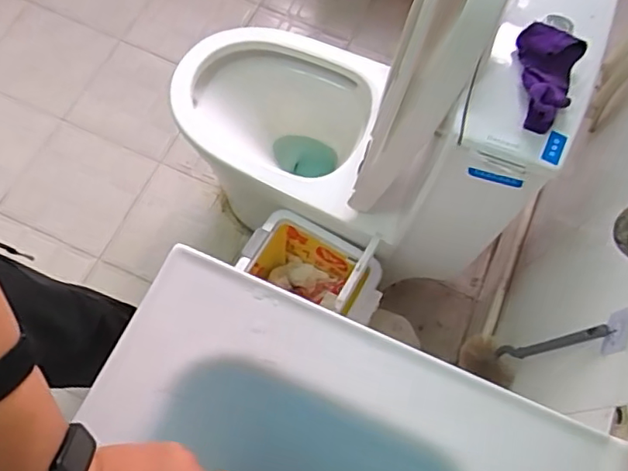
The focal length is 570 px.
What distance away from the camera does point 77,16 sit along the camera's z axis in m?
1.673

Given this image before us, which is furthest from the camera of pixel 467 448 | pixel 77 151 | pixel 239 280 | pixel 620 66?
pixel 77 151

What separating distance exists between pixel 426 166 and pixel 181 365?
0.549m

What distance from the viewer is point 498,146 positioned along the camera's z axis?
690 mm

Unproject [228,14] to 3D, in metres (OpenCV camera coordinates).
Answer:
(-0.263, -0.680, 1.741)

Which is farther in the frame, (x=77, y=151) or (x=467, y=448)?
(x=77, y=151)

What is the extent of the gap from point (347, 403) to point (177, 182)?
1.121m

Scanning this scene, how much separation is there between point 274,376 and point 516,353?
0.465 metres

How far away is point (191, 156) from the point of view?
1.541 metres

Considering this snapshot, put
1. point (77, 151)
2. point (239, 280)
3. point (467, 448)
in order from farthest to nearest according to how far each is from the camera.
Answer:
point (77, 151) > point (239, 280) > point (467, 448)

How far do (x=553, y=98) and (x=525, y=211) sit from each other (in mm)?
628

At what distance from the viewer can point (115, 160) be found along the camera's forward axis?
60.82 inches

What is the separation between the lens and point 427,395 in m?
0.519

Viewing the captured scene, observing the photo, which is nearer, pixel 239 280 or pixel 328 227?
pixel 239 280

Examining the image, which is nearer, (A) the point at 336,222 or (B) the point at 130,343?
(B) the point at 130,343

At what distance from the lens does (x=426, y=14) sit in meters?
0.879

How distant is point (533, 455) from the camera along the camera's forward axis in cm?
49.0

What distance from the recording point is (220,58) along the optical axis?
121.4 centimetres

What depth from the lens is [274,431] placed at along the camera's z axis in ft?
1.746

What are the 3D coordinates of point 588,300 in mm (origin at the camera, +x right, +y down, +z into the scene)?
(604, 143, 1248)

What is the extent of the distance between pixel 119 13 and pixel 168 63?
23.2 cm

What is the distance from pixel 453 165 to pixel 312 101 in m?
0.510

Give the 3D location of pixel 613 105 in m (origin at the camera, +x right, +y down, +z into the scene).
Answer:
(0.539, -0.234, 1.020)
